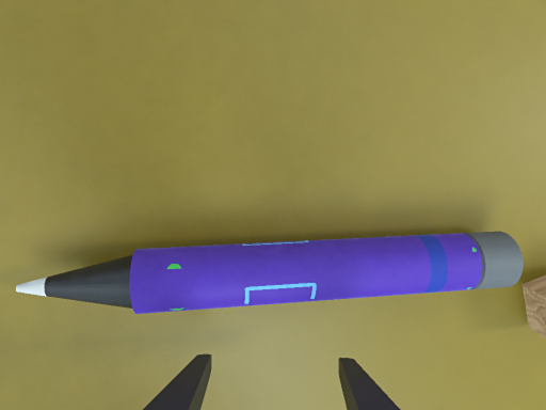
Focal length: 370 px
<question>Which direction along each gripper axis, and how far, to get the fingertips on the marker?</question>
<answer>Right by 0.004 m, up by 0.025 m, back by 0.001 m</answer>
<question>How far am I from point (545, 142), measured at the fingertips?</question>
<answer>Roughly 0.103 m</answer>
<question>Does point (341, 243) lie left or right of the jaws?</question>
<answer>Right</answer>
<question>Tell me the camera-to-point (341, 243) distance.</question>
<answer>Roughly 0.099 m</answer>
